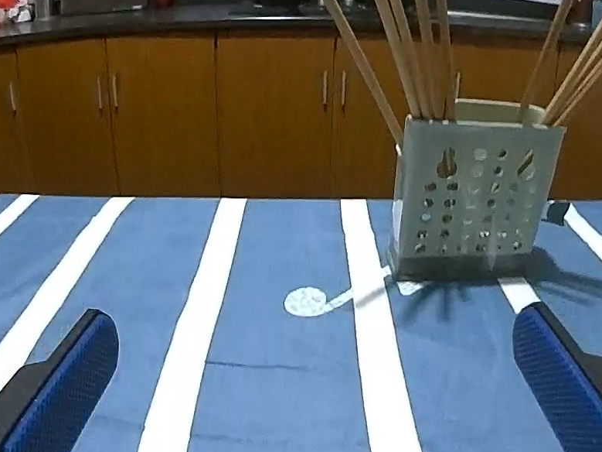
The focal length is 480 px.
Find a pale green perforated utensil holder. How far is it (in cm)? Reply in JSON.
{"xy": [474, 178], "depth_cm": 36.6}
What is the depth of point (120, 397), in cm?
26.5
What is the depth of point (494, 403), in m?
0.269
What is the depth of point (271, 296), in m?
0.379
